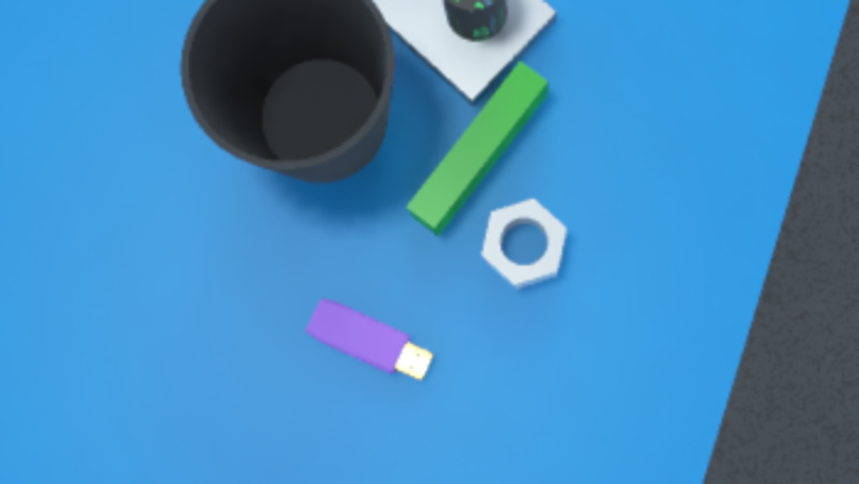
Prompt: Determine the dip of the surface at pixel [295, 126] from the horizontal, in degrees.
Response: approx. 0 deg

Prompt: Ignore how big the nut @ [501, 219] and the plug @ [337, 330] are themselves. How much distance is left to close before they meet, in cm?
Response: approx. 4.4 cm

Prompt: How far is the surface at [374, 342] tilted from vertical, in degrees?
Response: approx. 90 deg

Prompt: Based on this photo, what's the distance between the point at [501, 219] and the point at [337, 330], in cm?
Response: approx. 8.3 cm

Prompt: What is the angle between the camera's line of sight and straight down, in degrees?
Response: approx. 9 deg

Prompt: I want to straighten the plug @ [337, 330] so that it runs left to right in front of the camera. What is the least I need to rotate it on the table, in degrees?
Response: approx. 25 deg

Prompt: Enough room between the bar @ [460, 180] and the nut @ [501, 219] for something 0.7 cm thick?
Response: yep

